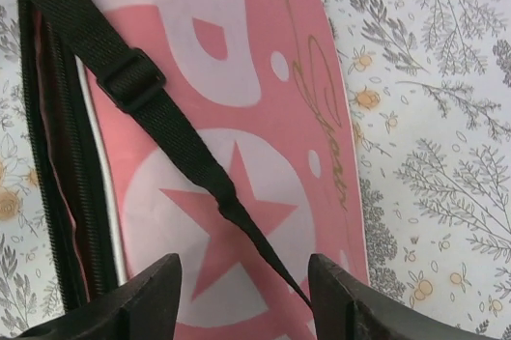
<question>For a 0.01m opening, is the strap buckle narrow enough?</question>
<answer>No.</answer>
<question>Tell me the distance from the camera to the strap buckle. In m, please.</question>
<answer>About 0.157m.</answer>
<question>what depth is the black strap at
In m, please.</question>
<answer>About 0.153m.</answer>
